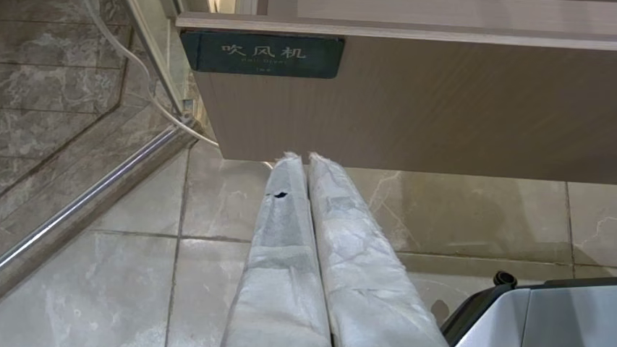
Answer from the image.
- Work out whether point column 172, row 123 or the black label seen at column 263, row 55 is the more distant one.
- Point column 172, row 123 sits farther back.
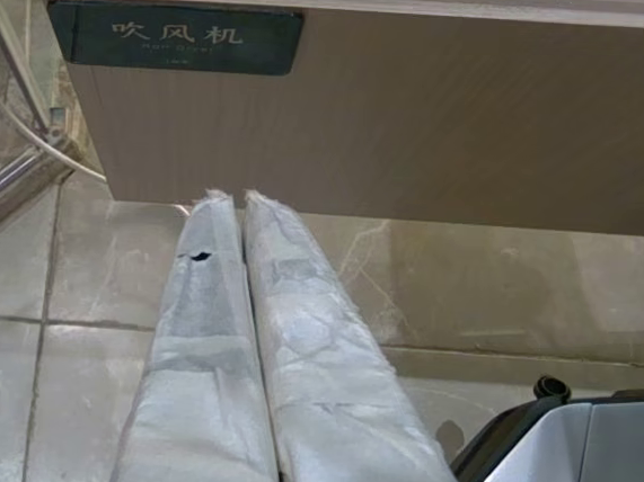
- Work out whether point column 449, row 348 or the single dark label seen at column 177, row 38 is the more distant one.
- Point column 449, row 348 sits farther back.
